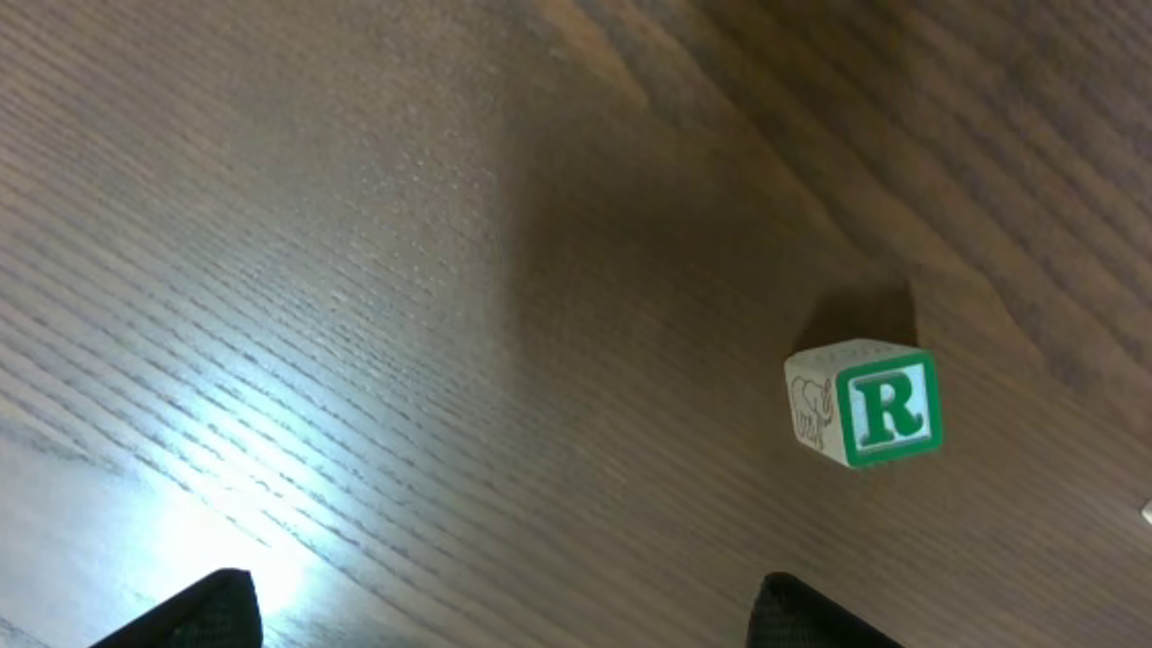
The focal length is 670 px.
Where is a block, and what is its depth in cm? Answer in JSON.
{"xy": [860, 381], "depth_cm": 18.7}
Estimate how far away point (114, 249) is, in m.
0.20
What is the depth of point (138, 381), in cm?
20.5
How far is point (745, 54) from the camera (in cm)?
20.0
